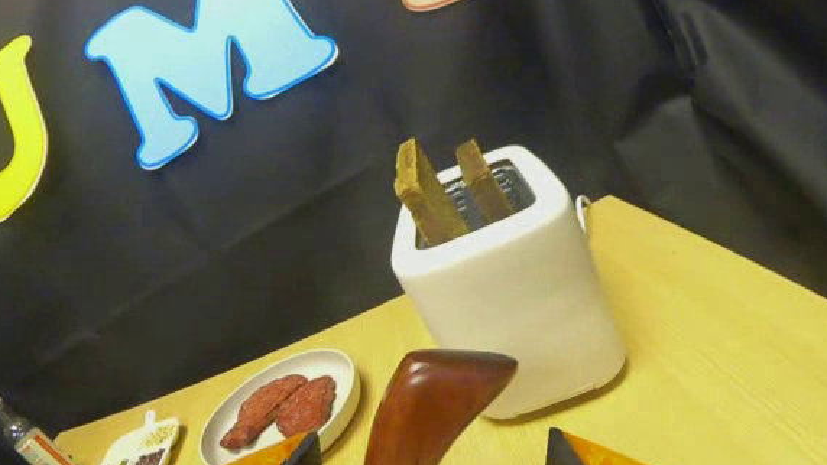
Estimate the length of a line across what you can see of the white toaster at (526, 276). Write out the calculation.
Actual size ≈ 11.2 cm
Opposite edges: (422, 318), (588, 251)
Size in the image = √((588 − 422)² + (318 − 251)²) = 179 px
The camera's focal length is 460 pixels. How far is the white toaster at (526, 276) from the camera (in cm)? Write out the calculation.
Depth = focal length × actual size / size in the image = 460 × 11.2 / 179 = 28.8 cm
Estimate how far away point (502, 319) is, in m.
0.28
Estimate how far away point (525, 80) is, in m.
0.69
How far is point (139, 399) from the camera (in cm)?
68.2
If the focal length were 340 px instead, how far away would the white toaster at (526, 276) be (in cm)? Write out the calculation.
Depth = focal length × actual size / size in the image = 340 × 11.2 / 179 = 21.3 cm
